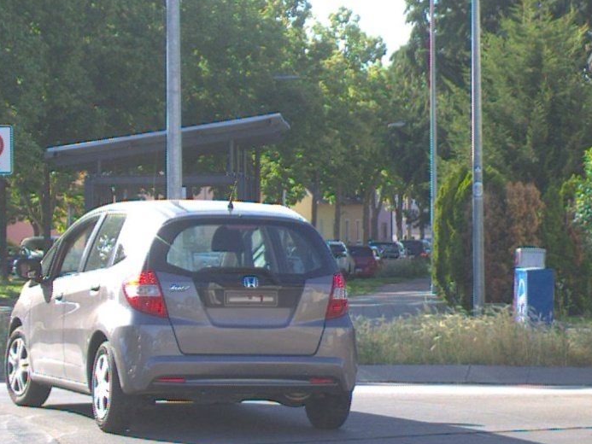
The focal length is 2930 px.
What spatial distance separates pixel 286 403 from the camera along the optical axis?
19.1 meters

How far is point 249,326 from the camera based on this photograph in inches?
725

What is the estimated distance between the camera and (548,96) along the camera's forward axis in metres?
78.2

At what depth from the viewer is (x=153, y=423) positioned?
18.6 m

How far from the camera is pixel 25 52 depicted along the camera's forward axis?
62.9 m

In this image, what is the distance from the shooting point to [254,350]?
18462 millimetres

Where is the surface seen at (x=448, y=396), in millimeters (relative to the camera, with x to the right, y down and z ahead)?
(1206, 1370, 23102)

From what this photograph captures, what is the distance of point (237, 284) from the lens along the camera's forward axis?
18.5m

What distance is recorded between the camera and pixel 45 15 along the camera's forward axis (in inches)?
2616

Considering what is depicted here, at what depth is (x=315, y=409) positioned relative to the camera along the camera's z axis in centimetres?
1887
